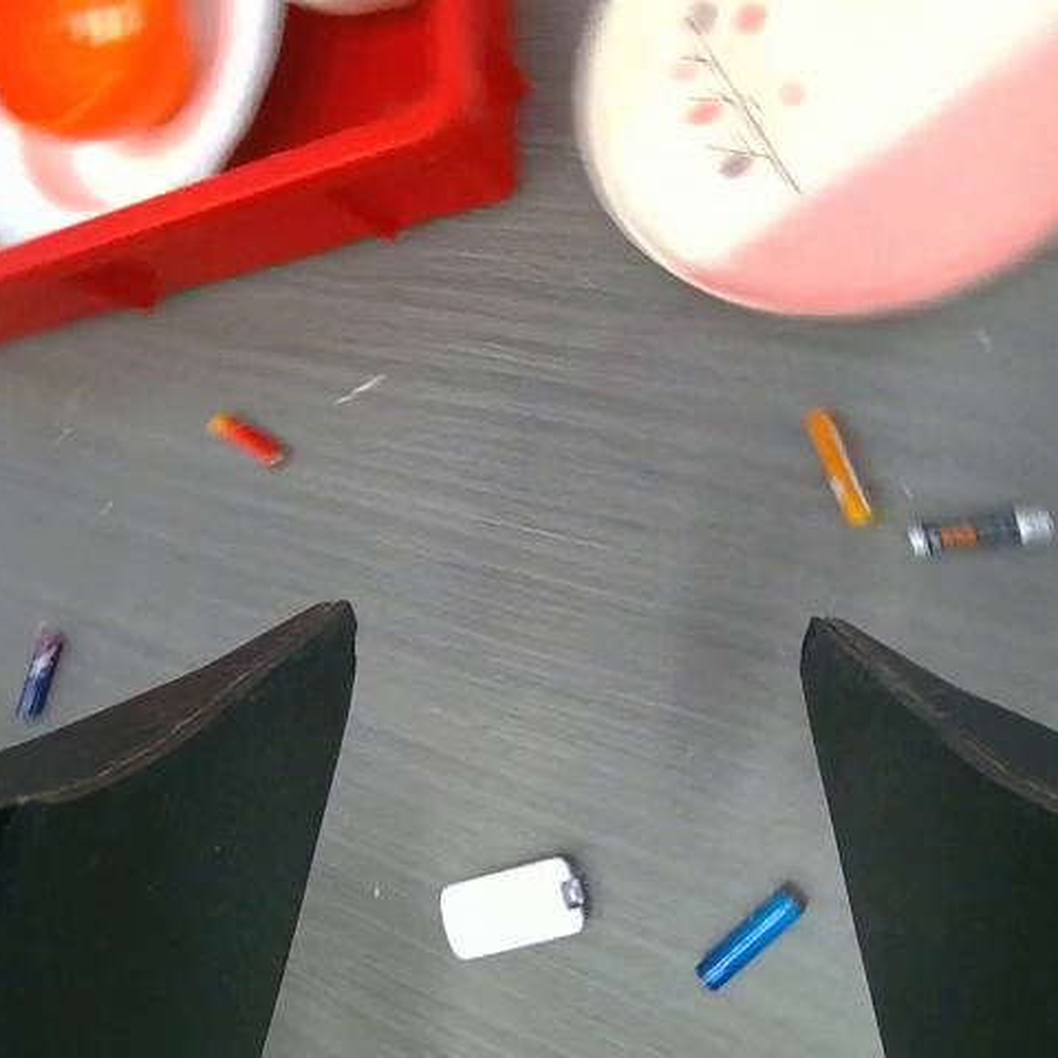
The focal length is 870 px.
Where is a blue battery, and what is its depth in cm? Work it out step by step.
Location: (781, 909)
Opposite edges: (703, 980), (799, 895)
Size in pixels = sqrt((799 - 703)**2 + (980 - 895)**2) = 128 px
Physical size ~ 4.5 cm
Distance = focal length * physical size / size in pixels = 870 * 4.5 / 128 = 30.6 cm
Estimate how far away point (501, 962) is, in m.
0.324
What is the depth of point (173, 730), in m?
0.091
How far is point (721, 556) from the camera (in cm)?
31.5
